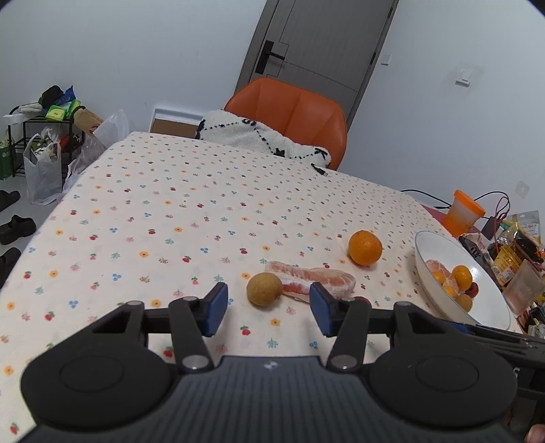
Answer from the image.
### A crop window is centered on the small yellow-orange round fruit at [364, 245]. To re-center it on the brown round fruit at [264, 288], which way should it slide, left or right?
left

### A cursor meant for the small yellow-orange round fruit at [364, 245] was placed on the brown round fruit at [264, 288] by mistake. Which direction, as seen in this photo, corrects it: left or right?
right

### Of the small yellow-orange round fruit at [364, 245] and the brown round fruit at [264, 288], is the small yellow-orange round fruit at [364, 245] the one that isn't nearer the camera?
yes

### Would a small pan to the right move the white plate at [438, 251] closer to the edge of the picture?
no

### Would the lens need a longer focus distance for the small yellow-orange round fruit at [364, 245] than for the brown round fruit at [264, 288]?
yes

